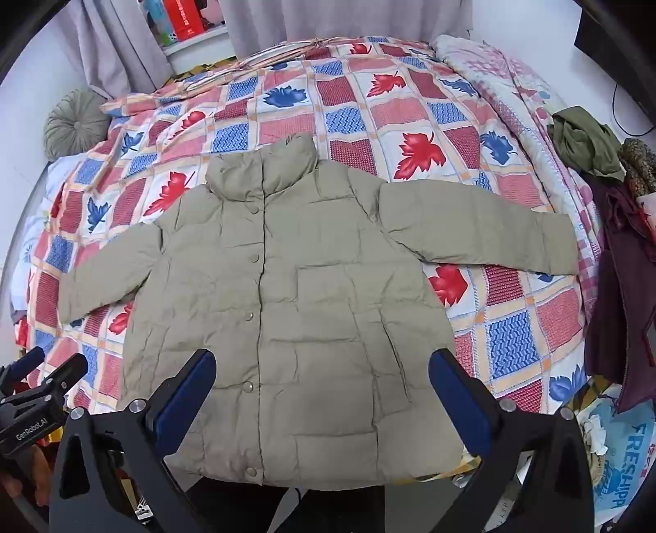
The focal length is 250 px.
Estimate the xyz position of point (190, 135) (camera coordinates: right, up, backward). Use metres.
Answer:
(-0.366, 0.405, -0.551)

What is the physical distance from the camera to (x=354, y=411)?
288 mm

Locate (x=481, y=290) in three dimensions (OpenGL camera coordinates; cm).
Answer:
(25.1, -1.6, -34.0)

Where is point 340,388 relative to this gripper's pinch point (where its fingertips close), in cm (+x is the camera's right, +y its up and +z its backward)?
(2.3, -10.1, -17.4)

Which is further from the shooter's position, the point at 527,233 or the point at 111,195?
the point at 111,195

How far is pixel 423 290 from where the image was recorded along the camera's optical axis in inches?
13.77

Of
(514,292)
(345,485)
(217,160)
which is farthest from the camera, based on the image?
(217,160)

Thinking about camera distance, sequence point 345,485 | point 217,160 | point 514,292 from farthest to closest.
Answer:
1. point 217,160
2. point 514,292
3. point 345,485

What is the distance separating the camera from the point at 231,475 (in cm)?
25.9

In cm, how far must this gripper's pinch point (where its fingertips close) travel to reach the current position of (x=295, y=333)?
22.2

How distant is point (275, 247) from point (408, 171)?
0.30 m

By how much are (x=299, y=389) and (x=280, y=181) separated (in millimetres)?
356

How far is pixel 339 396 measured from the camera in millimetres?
299

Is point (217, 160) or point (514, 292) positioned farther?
point (217, 160)

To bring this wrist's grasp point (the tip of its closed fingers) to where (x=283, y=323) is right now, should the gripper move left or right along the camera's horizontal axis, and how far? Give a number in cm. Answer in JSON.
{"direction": "left", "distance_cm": 5.5}

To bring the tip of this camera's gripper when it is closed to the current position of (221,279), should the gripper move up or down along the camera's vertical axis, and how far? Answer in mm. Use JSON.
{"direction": "up", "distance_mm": 39}

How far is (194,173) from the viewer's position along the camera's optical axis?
0.53 metres

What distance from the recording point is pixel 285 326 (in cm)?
35.2

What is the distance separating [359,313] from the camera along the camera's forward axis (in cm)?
35.1

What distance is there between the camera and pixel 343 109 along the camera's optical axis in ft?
1.77

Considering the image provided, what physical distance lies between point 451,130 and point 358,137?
0.760ft

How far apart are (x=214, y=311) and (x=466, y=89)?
0.92 m

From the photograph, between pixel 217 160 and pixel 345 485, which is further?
pixel 217 160

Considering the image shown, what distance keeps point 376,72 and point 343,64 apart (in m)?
0.12

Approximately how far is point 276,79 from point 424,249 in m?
0.69

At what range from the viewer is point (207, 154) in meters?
0.53

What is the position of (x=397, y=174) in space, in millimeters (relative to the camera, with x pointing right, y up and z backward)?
(154, 215, -463)
